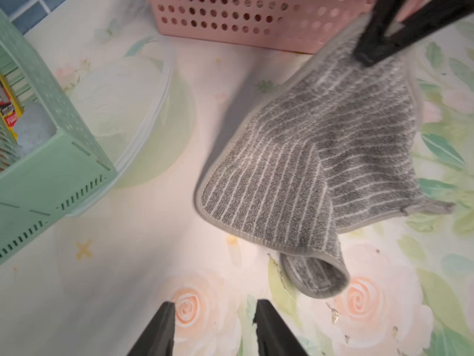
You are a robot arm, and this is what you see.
<question>Suppose a grasp at the current spot misses the yellow cross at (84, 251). Seen from the camera, which side of the yellow cross did the empty grasp land on, left or right?
a) right b) left</question>
<answer>a</answer>
<question>Counting pixel columns from the left edge, does the yellow cross come after the middle column?
a) no b) yes</question>
<answer>a</answer>
